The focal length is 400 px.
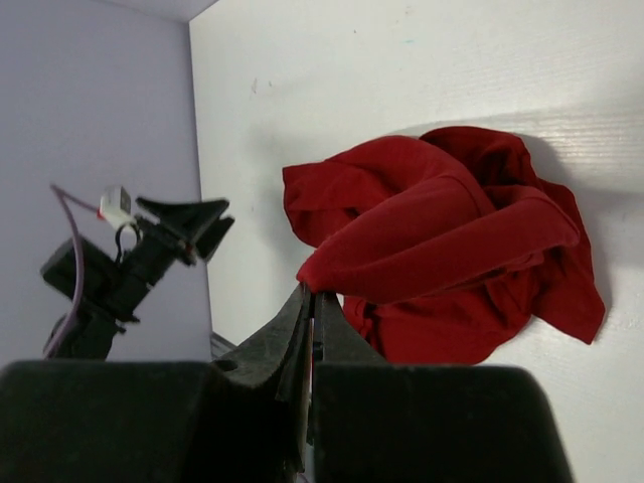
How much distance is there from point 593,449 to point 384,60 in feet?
1.508

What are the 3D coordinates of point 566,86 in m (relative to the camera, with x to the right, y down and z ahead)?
(0.203, -0.132, 0.337)

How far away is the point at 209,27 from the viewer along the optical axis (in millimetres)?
782

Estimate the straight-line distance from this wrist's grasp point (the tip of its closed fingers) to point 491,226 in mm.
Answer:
100

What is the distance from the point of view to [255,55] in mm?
676

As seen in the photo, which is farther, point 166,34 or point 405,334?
point 166,34

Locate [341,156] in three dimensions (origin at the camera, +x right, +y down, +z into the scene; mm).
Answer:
(15, -111, 529)

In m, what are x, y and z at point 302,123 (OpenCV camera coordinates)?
(-0.043, -0.178, 0.606)

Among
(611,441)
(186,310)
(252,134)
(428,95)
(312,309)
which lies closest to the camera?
(312,309)

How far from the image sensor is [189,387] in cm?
3.2

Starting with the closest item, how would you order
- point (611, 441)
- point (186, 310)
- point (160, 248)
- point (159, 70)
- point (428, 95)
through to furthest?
point (611, 441) → point (428, 95) → point (160, 248) → point (159, 70) → point (186, 310)

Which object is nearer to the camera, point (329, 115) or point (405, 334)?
point (405, 334)

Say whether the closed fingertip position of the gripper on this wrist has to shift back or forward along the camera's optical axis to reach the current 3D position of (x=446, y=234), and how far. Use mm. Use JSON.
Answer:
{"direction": "forward", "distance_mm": 30}

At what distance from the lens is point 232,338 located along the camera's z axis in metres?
0.880

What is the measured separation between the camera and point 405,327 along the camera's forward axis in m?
0.484

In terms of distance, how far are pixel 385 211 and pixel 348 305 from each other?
0.383 meters

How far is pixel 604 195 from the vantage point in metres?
0.328

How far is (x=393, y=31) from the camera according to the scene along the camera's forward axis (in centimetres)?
46.2

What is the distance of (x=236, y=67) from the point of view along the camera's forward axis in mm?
724

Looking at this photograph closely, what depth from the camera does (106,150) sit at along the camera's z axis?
0.777 m

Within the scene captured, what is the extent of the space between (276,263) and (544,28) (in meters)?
0.517

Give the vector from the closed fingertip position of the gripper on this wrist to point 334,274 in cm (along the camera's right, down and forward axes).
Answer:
(0.7, -0.6, -0.6)

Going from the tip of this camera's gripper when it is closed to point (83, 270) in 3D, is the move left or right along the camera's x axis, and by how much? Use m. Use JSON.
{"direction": "left", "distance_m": 0.296}

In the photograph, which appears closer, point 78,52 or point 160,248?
point 160,248

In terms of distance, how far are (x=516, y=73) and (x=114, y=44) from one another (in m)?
0.755

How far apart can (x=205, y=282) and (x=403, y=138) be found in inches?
26.55

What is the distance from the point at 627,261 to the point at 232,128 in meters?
0.658
